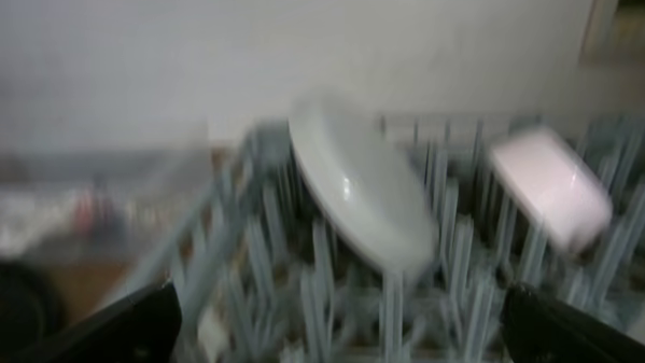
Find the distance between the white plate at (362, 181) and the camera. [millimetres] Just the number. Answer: 251
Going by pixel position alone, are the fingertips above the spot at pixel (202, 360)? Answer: yes
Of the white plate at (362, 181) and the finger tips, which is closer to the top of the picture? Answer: the white plate at (362, 181)
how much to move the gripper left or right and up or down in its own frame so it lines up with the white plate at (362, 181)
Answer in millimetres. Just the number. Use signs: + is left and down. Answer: -14, 40
